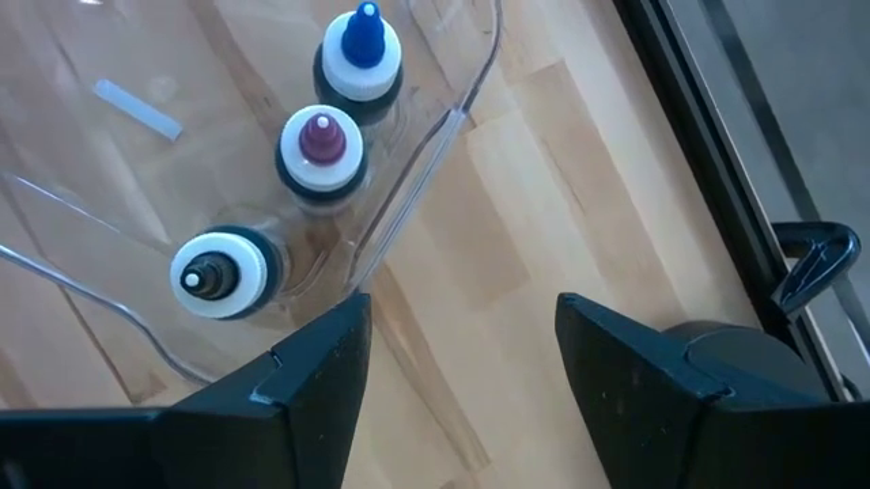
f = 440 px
To line the white cap near column 227, row 243 up with the gripper, the robot's other arm would have to move it in this image to the right.
Left/right direction to push the blue-tipped bottle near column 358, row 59 to the white cap near column 227, row 243: left.
The vertical direction in the picture that takes the blue-tipped bottle to the white cap near column 227, row 243 is down.
